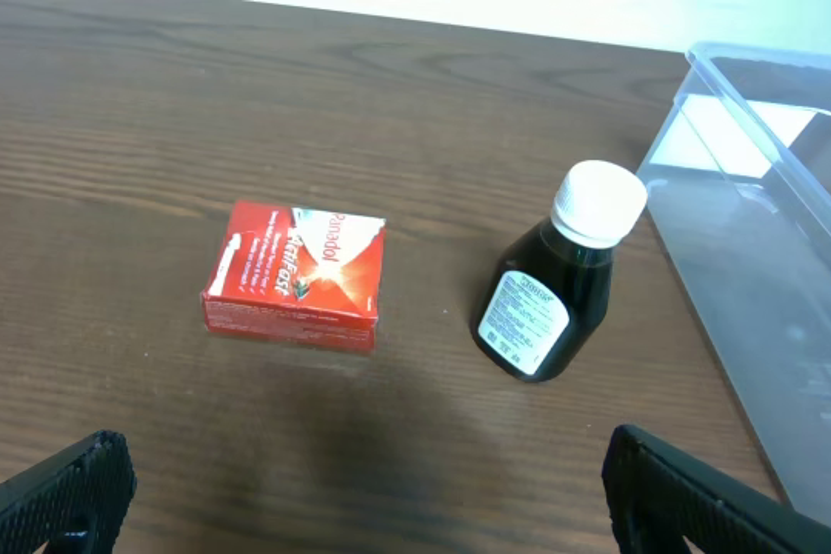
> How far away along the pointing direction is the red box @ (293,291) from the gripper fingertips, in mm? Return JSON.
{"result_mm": 144}
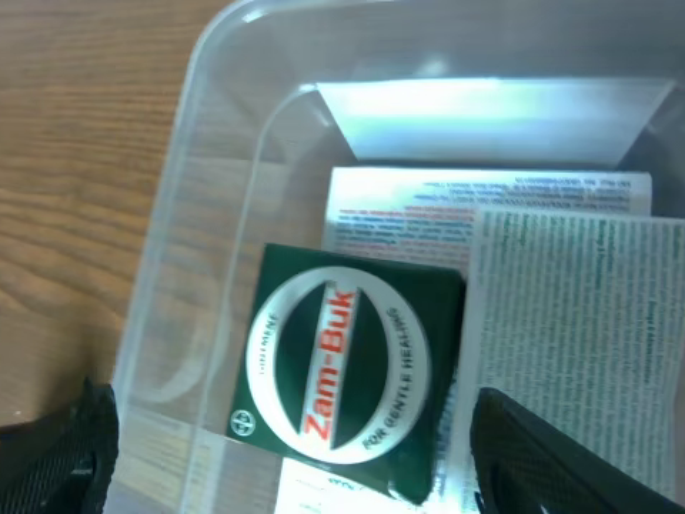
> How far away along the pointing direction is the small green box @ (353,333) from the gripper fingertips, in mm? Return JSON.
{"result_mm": 39}
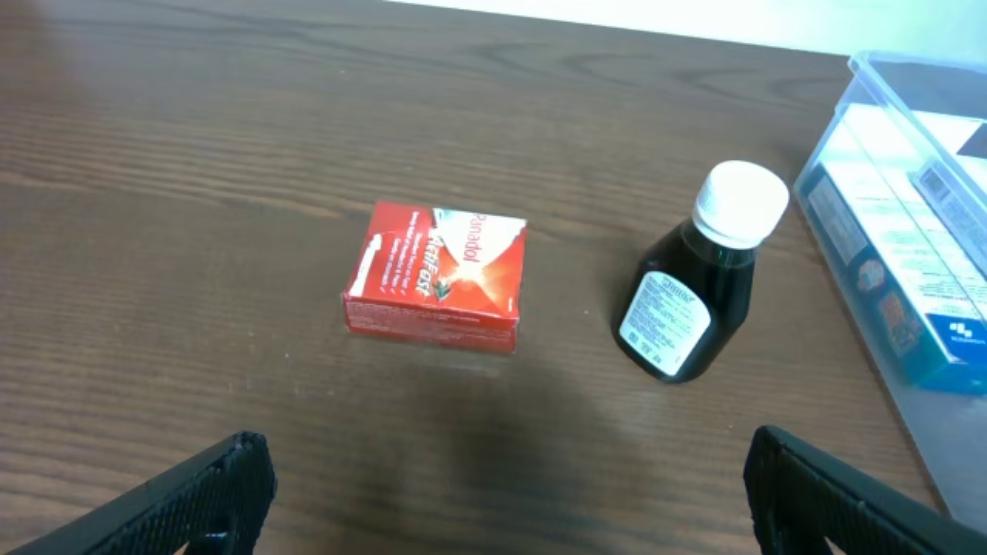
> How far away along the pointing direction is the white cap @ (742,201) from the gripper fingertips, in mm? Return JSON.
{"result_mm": 106}
